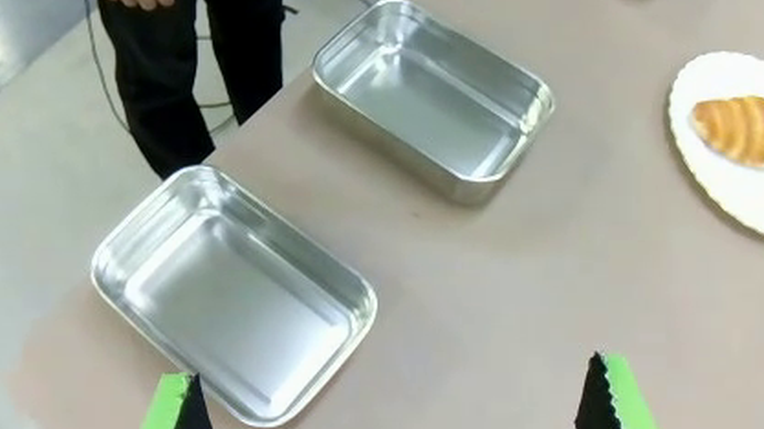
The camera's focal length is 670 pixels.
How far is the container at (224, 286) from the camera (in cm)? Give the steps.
Actual size ≈ 12.9 cm
Opposite edges: (173, 360), (290, 226)
Size in pixels = √((290 - 173)² + (360 - 226)²) = 178 px
Depth = focal length · actual size / size in pixels = 670 · 12.9 / 178 = 48.6 cm
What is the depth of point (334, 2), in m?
1.858
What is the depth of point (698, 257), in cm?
52.6
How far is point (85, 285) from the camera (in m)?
0.500
